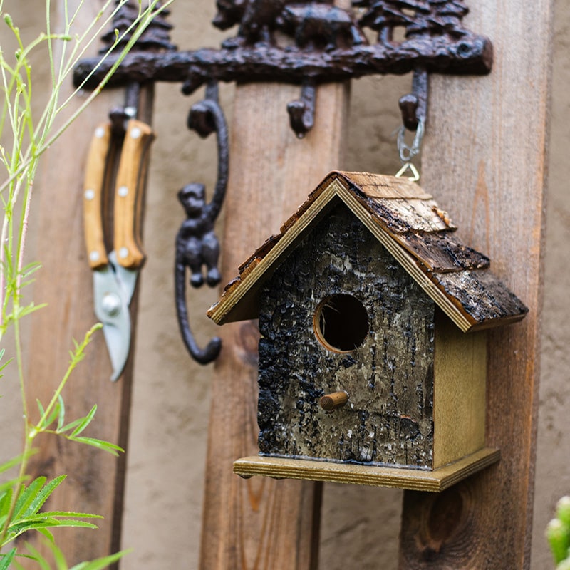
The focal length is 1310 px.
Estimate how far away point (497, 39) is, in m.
0.90
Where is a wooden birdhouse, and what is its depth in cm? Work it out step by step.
Location: (370, 338)
Endpoints: (358, 174), (381, 484)
Size in pixels = √((381 − 358)² + (484 − 174)²) = 311 px
Real size ≈ 19.1 cm
Depth = focal length × real size / size in pixels = 1310 × 19.1 / 311 = 80.5 cm
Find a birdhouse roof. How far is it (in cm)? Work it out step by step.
Location: (400, 237)
Endpoints: (268, 239), (524, 306)
Size in pixels = √((524 − 268)² + (306 − 239)²) = 265 px
Real size ≈ 16.2 cm
Depth = focal length × real size / size in pixels = 1310 × 16.2 / 265 = 80.1 cm
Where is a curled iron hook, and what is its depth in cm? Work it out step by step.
Location: (200, 224)
Endpoints: (192, 356), (213, 83)
Size in pixels = √((213 − 192)² + (356 − 83)²) = 274 px
Real size ≈ 20.2 cm
Depth = focal length × real size / size in pixels = 1310 × 20.2 / 274 = 96.6 cm
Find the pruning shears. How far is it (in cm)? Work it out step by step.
Location: (124, 229)
Endpoints: (111, 379), (126, 120)
Size in pixels = √((126 − 111)² + (379 − 120)²) = 259 px
Real size ≈ 19.5 cm
Depth = focal length × real size / size in pixels = 1310 × 19.5 / 259 = 98.6 cm
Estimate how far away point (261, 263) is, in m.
0.80
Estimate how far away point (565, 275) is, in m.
1.08
